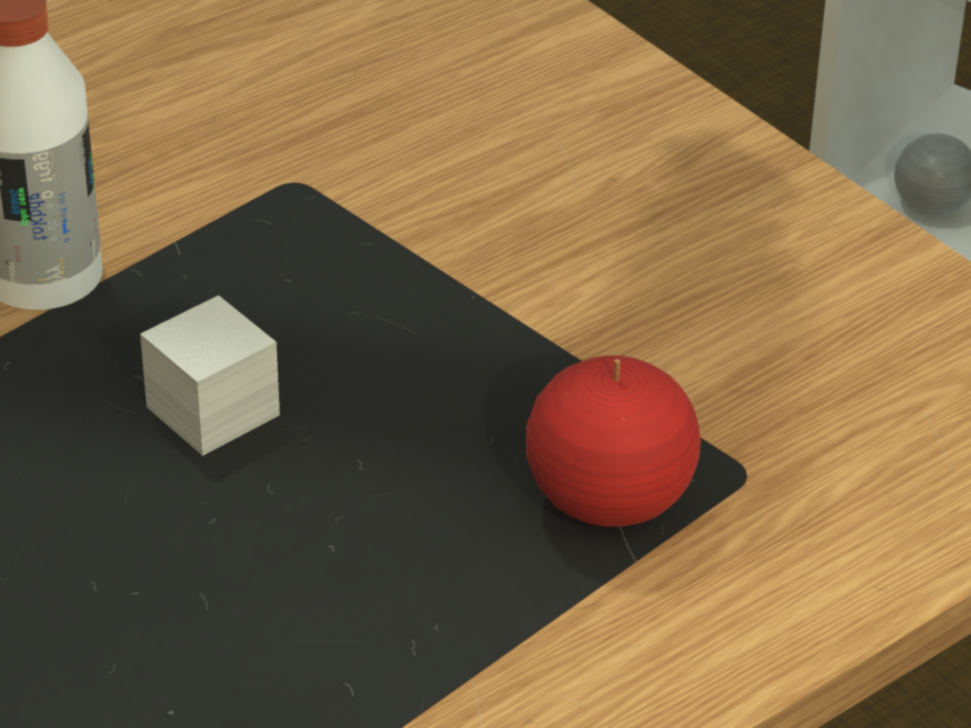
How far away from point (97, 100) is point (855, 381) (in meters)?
0.428

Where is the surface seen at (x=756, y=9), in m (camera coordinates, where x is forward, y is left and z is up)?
(2.768, -0.271, 0.354)

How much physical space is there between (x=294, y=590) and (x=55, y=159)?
23.6 centimetres

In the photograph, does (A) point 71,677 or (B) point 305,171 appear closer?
(A) point 71,677

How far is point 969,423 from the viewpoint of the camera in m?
1.240

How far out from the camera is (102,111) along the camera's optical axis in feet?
4.653

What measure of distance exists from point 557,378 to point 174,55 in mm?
388

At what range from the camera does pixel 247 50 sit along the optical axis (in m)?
1.463

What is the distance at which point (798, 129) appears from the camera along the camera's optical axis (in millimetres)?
2610

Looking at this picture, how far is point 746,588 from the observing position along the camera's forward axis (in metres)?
1.158

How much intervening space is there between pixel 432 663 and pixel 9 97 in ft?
1.054

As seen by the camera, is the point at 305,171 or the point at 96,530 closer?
the point at 96,530

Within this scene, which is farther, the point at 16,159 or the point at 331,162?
the point at 331,162

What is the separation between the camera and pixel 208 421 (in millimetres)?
1207

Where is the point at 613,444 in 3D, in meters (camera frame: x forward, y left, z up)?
(1.139, -0.052, -0.033)

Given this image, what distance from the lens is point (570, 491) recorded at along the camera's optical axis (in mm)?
1151

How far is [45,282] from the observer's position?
128.4 centimetres
